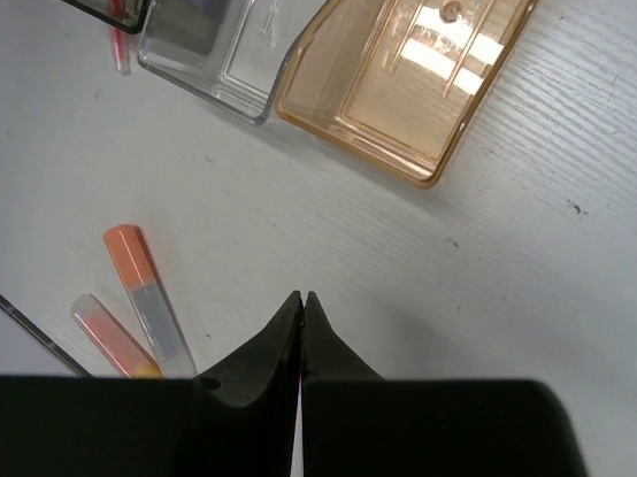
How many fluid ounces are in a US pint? There are 16 US fluid ounces in a US pint.
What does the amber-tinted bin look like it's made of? It looks like it's made of see-through plastic.
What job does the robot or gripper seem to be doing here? Possibly sorting small items into bins
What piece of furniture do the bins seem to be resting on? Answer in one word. Table
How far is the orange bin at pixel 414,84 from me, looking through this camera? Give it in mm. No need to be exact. It's roughly 242 mm from the lens.
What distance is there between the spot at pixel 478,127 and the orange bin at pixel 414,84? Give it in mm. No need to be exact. ~41 mm
